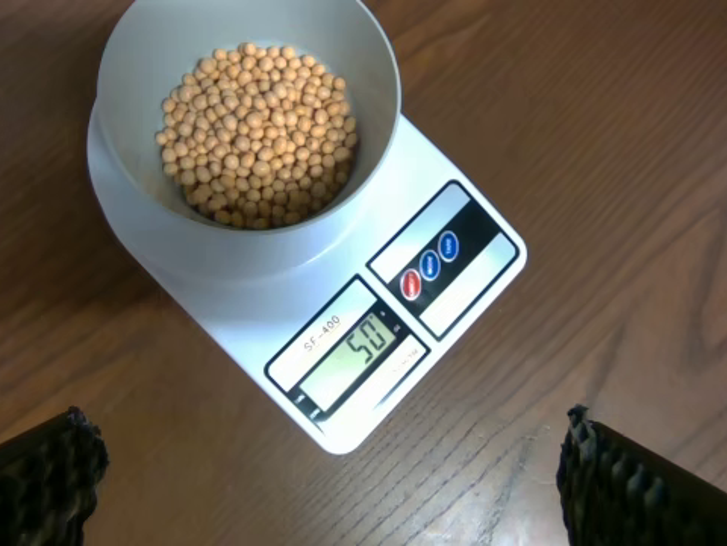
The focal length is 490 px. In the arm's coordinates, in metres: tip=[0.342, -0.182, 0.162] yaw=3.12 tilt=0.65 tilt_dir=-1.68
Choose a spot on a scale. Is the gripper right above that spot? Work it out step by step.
Scale: at (483, 249)
Spot straight below the gripper: (311, 398)
Gap right in the picture ≈ 0.090 m
Gap up in the picture ≈ 0.078 m
Picture right, in the arm's axes = (cos(yaw), sin(yaw)) = (cos(3.12), sin(3.12)) = (-1.000, 0.022)
Picture up, in the arm's axes = (-sin(yaw), cos(yaw)) = (-0.022, -1.000)
Move = gap right × picture right + gap up × picture up = 0.090 × (-1.000, 0.022) + 0.078 × (-0.022, -1.000) = (-0.092, -0.076) m
New position = tip + move = (0.342, -0.182) + (-0.092, -0.076) = (0.250, -0.258) m
Length of the move = √((-0.092)² + (-0.076)²) = 0.119 m
Lined up (within 0.02 m)? 0.119 ≥ 0.02, so no
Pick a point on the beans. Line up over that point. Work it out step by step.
Beans: at (256, 135)
Spot straight below the gripper: (311, 398)
Gap right in the picture ≈ -0.029 m
Gap up in the picture ≈ 0.117 m
Picture right, in the arm's axes = (cos(yaw), sin(yaw)) = (cos(3.12), sin(3.12)) = (-1.000, 0.022)
Picture up, in the arm's axes = (-sin(yaw), cos(yaw)) = (-0.022, -1.000)
Move = gap right × picture right + gap up × picture up = -0.029 × (-1.000, 0.022) + 0.117 × (-0.022, -1.000) = (0.026, -0.118) m
New position = tip + move = (0.342, -0.182) + (0.026, -0.118) = (0.368, -0.300) m
Length of the move = √(0.026² + (-0.118)²) = 0.121 m
Lined up to begin with (within 0.02 m)? 0.121 ≥ 0.02, so no
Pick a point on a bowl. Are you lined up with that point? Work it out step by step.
Bowl: at (127, 76)
Spot straight below the gripper: (311, 398)
Gap right in the picture ≈ -0.080 m
Gap up in the picture ≈ 0.131 m
Picture right, in the arm's axes = (cos(yaw), sin(yaw)) = (cos(3.12), sin(3.12)) = (-1.000, 0.022)
Picture up, in the arm's axes = (-sin(yaw), cos(yaw)) = (-0.022, -1.000)
Move = gap right × picture right + gap up × picture up = -0.080 × (-1.000, 0.022) + 0.131 × (-0.022, -1.000) = (0.077, -0.133) m
New position = tip + move = (0.342, -0.182) + (0.077, -0.133) = (0.419, -0.315) m
Length of the move = √(0.077² + (-0.133)²) = 0.154 m
Lined up (within 0.02 m)? 0.154 ≥ 0.02, so no
